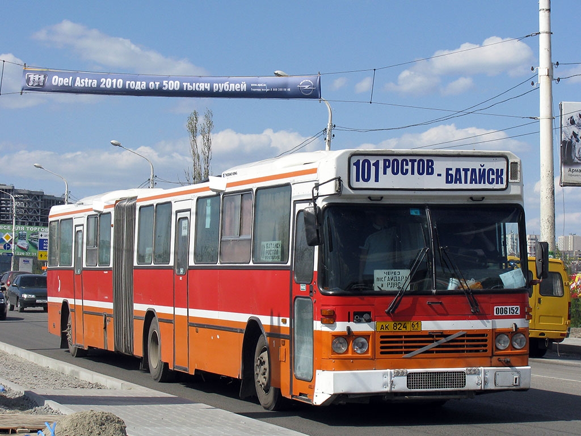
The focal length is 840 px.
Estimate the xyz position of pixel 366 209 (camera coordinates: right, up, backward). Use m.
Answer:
(0.84, 0.09, -9.28)

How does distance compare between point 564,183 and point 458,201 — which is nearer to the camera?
point 458,201

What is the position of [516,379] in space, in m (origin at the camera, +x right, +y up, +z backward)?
(2.50, -1.79, -9.28)

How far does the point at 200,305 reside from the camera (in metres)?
12.6

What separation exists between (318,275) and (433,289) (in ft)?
4.18

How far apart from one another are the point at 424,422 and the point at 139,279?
721 cm

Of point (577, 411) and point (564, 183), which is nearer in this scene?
point (577, 411)

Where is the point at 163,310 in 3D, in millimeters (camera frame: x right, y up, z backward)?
(-2143, -1558, -14125)

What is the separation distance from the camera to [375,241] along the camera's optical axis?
30.1ft

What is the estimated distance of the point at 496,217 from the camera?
9.66 m

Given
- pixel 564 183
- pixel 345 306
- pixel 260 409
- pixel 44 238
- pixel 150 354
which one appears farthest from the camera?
pixel 44 238

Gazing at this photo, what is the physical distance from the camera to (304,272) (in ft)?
31.2

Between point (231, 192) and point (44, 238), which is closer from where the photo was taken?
point (231, 192)

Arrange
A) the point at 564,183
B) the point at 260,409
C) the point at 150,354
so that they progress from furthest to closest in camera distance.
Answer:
the point at 564,183, the point at 150,354, the point at 260,409

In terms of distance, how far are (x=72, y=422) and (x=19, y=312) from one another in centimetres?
3569

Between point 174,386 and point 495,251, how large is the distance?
21.3ft

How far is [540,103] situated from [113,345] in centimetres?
1514

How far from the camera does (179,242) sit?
44.7ft

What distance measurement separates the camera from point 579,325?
2636 cm

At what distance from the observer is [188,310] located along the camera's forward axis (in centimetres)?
1306

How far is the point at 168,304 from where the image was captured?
13922 mm

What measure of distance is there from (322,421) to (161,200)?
6.12 m

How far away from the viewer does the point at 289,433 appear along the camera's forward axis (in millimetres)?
8023
